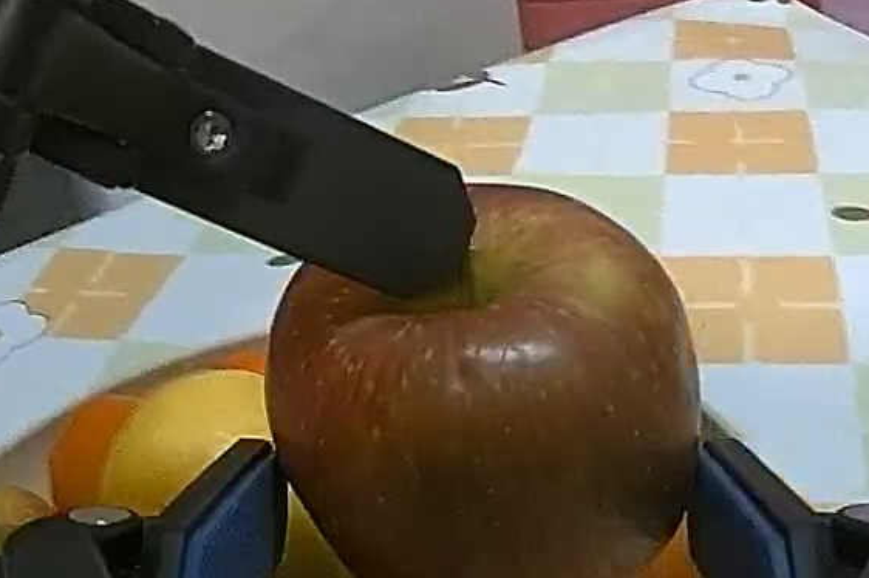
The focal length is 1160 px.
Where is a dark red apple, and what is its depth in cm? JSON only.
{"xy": [490, 442], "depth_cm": 12.0}
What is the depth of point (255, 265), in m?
0.384
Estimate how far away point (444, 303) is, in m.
0.130
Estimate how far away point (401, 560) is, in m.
0.127
